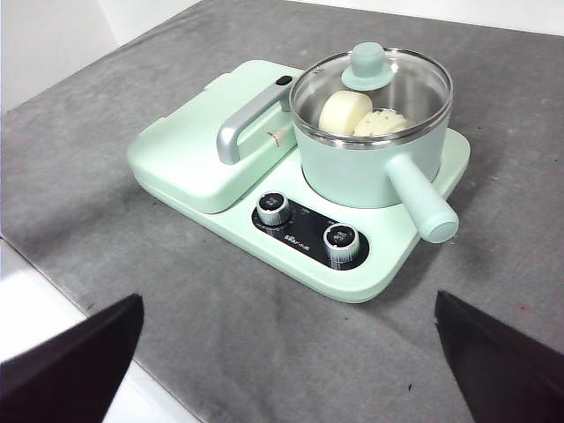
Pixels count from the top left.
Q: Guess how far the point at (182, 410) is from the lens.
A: approximately 358mm
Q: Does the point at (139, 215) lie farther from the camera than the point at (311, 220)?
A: yes
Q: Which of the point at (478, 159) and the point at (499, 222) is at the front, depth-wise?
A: the point at (499, 222)
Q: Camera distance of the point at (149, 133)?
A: approximately 500mm
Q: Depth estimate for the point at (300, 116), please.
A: approximately 401mm
